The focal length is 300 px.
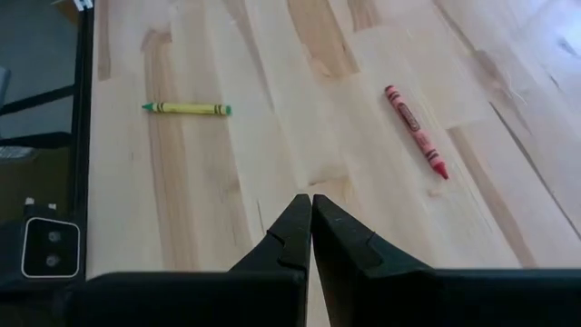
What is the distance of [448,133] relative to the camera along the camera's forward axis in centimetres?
23.9

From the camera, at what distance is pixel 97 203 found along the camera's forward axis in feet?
0.867

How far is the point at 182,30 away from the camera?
0.333 meters

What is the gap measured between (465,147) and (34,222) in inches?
12.93

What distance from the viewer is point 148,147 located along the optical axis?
0.915 feet

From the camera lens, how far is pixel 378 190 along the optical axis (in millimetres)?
231

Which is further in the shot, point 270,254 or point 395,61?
point 395,61

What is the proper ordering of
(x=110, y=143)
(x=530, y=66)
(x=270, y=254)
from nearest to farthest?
(x=270, y=254)
(x=530, y=66)
(x=110, y=143)

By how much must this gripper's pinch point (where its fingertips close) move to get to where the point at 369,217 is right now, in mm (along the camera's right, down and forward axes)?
(52, 24, 115)

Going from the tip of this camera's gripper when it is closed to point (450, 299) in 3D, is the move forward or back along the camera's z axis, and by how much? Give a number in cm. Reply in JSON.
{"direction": "back", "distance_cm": 7.4}

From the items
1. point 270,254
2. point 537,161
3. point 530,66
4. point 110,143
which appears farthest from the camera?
point 110,143

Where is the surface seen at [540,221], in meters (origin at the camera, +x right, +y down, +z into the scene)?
(0.178, 0.041, 0.205)

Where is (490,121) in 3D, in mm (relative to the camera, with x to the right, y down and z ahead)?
(166, -33, 238)

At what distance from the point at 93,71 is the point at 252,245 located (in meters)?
0.273

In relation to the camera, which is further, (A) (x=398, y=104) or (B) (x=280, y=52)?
(B) (x=280, y=52)

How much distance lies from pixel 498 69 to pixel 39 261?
1.286 feet

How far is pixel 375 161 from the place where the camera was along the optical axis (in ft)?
0.787

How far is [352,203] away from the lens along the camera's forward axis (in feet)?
0.754

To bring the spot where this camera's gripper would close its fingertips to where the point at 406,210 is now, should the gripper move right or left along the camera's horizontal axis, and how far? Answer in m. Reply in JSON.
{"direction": "right", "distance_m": 0.079}

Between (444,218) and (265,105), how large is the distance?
0.577 feet

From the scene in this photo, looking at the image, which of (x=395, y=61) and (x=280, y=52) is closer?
(x=395, y=61)

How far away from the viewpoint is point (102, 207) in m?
0.262

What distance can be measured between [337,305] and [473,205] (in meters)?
0.186

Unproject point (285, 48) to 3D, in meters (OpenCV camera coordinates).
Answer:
(-0.001, -0.115, 0.300)

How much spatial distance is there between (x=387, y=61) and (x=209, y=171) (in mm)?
192

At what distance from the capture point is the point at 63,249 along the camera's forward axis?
22.4cm

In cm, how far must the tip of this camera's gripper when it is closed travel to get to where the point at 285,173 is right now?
14.0
